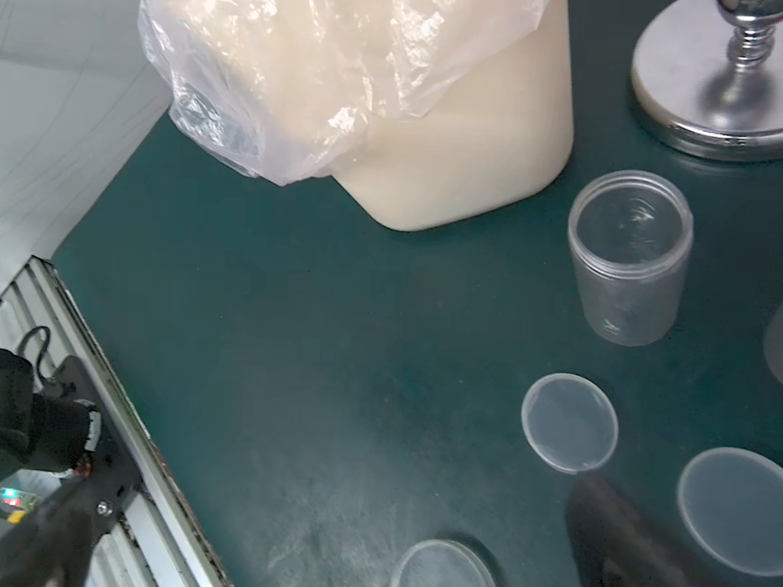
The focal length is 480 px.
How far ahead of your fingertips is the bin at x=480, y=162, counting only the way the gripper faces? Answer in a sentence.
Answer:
Along where the gripper points, the separation between its tips and the bin at x=480, y=162 is 26.0 centimeters.
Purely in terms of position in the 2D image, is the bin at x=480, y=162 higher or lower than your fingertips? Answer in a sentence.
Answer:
The bin at x=480, y=162 is higher in the 2D image.
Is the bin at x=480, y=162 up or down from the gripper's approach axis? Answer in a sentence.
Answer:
In the end effector's frame, the vertical direction toward the bin at x=480, y=162 is down.
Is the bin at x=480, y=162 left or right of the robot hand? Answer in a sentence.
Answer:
The side of the gripper that the bin at x=480, y=162 is on is the right.
